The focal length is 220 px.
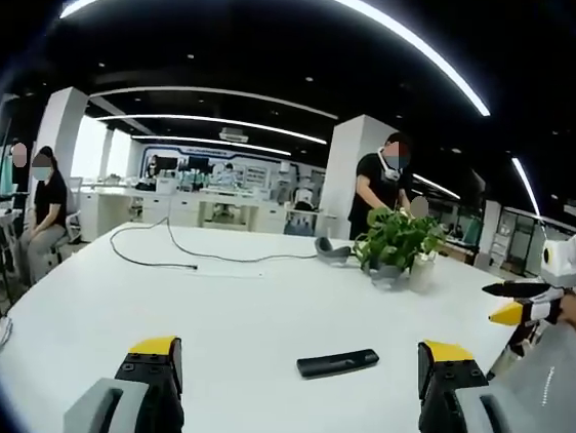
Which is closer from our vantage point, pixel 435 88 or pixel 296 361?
pixel 296 361

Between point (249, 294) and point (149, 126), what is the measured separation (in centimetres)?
505.7

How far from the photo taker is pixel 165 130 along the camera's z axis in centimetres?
410.0

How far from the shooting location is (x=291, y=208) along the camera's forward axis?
3013mm

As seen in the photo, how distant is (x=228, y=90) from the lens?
2908 millimetres

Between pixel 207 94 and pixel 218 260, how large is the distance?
3496mm

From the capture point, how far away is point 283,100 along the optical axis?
3193mm

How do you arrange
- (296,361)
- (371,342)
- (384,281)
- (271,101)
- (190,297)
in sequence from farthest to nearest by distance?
(271,101) → (384,281) → (190,297) → (371,342) → (296,361)

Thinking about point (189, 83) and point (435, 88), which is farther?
point (189, 83)

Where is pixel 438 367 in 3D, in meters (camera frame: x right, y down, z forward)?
(0.059, 0.059, 0.054)

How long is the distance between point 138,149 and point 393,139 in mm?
4890

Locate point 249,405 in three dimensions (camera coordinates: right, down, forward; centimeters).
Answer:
(-5.7, 24.6, 20.1)

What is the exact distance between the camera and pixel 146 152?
3972mm

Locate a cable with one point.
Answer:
(174, 265)

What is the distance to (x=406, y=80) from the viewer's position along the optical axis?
186.2 cm

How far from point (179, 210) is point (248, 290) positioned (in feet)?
7.464

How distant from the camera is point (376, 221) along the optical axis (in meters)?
0.826

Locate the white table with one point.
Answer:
[231,310]

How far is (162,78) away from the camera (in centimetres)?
230.3
